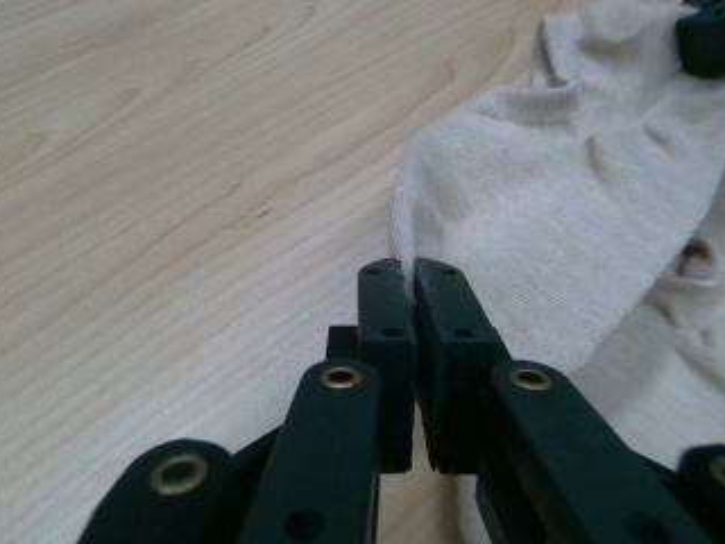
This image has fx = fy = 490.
What's the depth to point (617, 187)? In m, please. Digits only.
0.150
depth of point (275, 420)
In m, please. Digits only.
0.154
How far back from the lens is point (302, 78)? In m, please. Digits only.
0.255
